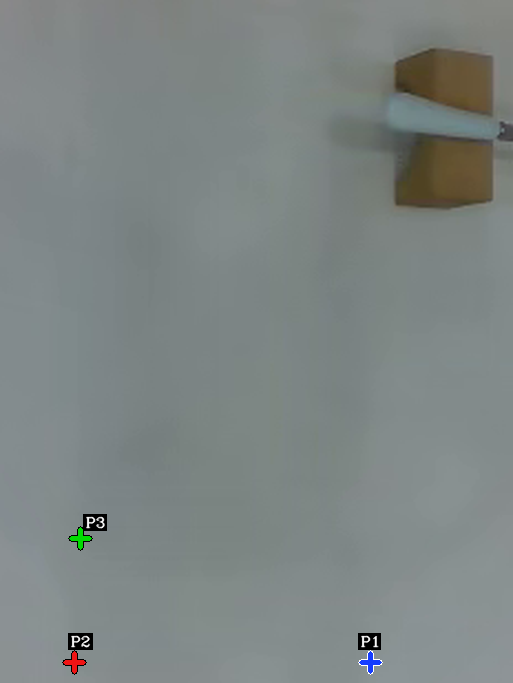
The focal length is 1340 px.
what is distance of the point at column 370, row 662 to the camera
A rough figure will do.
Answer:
0.56 m
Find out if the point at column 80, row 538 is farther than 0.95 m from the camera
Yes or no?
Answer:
no
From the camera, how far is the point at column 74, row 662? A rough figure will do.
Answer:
0.50 m
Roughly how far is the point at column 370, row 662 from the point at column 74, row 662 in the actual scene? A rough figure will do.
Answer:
0.13 m
